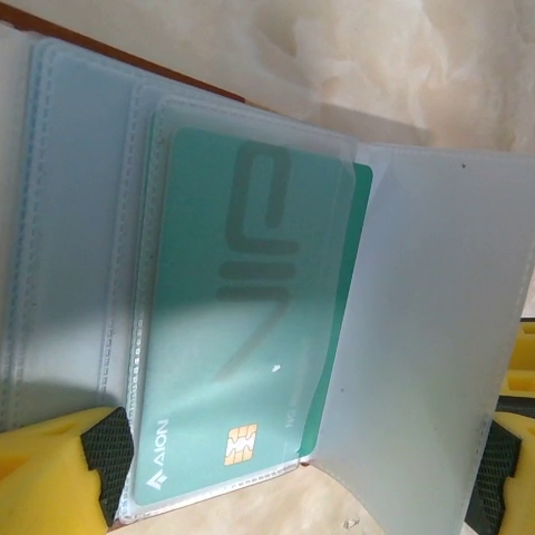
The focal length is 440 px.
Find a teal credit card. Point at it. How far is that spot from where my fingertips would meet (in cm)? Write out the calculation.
Where the fingertips would meet: at (300, 431), depth ≈ 9.4 cm
Teal credit card: at (263, 220), depth ≈ 10.1 cm
Ahead = object depth - fingertip depth = 10.1 - 9.4 = 0.7 cm
Right of the fingertips ≈ -0.8 cm
Down from the fingertips ≈ -4.6 cm
Distance = √(ahead² + right² + down²) = √(0.7² + (-0.8)² + (-4.6)²) = 4.7 cm
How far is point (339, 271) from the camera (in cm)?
12.1
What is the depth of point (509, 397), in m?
0.122
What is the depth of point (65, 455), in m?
0.071
